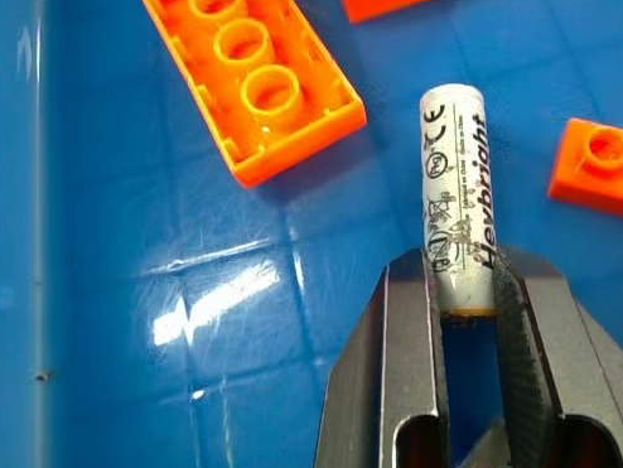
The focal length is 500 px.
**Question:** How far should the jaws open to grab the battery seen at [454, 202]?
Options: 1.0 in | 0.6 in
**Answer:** 0.6 in

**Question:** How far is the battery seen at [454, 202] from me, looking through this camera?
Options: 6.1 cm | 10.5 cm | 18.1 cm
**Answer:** 10.5 cm

